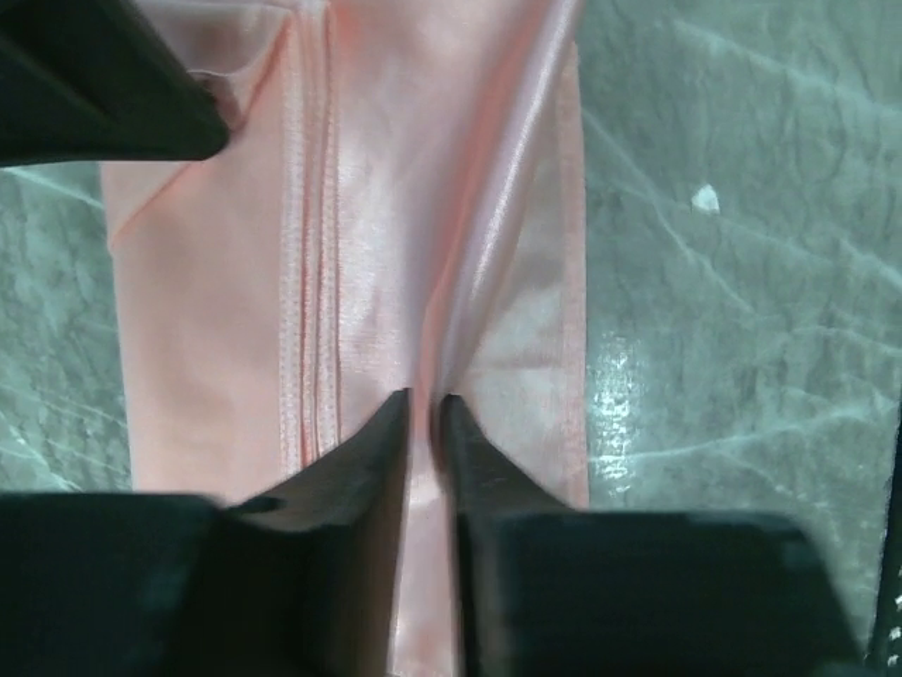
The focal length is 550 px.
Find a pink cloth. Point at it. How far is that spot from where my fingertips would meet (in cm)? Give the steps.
Where the fingertips would meet: pixel (427, 407), depth ≈ 14.9 cm
Pink cloth: pixel (381, 239), depth ≈ 18.8 cm
Ahead = object depth - fingertip depth = 18.8 - 14.9 = 3.9 cm
Right of the fingertips ≈ -1.7 cm
Down from the fingertips ≈ -5.3 cm
Distance = √(ahead² + right² + down²) = √(3.9² + (-1.7)² + (-5.3)²) = 6.8 cm
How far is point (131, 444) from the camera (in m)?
0.209
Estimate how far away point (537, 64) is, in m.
0.174
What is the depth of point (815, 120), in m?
0.180
